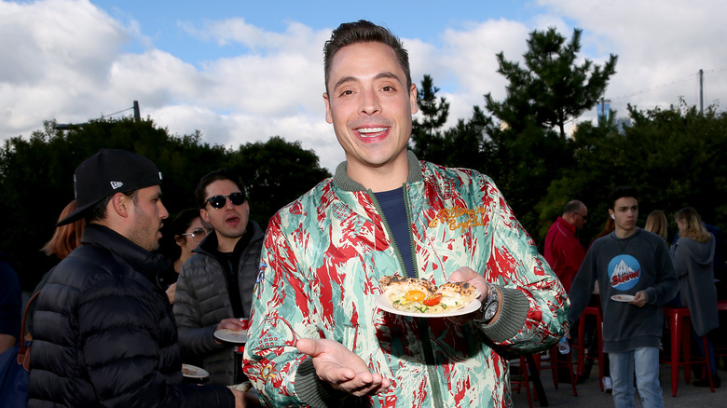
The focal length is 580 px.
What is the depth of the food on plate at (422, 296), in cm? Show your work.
Endpoints: (376, 298), (479, 309)
Actual size ≈ 31.9 cm
Size in pixels = √((479 − 376)² + (309 − 298)²) = 104 px
Distance = focal length × actual size / size in pixels = 580 × 31.9 / 104 = 177.9 cm
